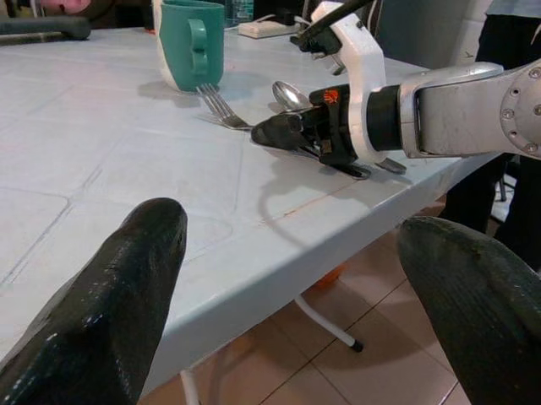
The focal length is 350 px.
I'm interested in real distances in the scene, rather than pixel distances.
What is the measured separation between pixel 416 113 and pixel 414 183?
0.203ft

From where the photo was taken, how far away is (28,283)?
16.5 cm

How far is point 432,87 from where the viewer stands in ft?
0.72

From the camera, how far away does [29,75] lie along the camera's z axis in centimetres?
44.1

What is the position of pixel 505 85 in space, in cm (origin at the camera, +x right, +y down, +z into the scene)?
(13.2, -6.5, 19.3)

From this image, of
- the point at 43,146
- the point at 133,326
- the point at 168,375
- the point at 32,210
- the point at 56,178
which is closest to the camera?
the point at 133,326

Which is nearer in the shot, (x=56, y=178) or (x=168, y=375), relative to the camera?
(x=168, y=375)

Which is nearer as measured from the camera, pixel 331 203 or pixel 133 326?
pixel 133 326

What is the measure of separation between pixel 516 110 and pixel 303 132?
0.461 ft

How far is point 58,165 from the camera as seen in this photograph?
0.845 feet

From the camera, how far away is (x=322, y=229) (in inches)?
8.48

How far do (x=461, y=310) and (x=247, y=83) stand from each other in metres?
0.43

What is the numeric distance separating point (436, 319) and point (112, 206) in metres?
0.20

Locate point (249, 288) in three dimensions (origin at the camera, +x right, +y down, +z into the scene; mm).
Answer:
(-12, 46, 178)

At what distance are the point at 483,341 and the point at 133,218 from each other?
80 mm

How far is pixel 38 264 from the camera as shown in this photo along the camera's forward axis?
0.574 feet

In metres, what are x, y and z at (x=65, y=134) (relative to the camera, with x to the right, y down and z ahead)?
(-0.182, -0.058, 0.303)

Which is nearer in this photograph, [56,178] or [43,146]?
[56,178]

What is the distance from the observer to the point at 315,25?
0.23 meters

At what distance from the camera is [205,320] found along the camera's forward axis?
0.16 metres

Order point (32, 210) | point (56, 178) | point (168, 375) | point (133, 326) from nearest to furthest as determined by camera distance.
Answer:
1. point (133, 326)
2. point (168, 375)
3. point (32, 210)
4. point (56, 178)

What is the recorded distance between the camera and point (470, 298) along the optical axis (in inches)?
2.78

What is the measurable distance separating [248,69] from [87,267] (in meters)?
0.50
